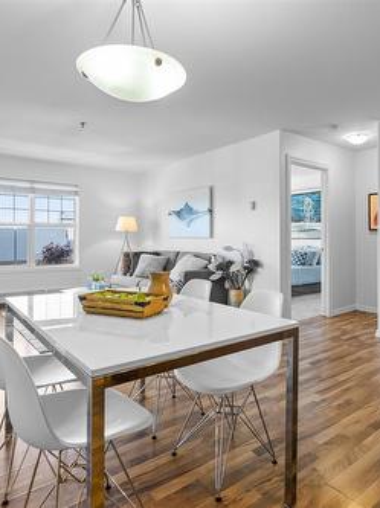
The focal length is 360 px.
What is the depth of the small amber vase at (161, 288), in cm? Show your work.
Opposite edges: (166, 271), (166, 300)
True size ~ 15.3 cm
Size in pixels = 300 - 271 = 29 px
Distance from the camera = focal length * true size / size in pixels = 360 * 15.3 / 29 = 189.9 cm
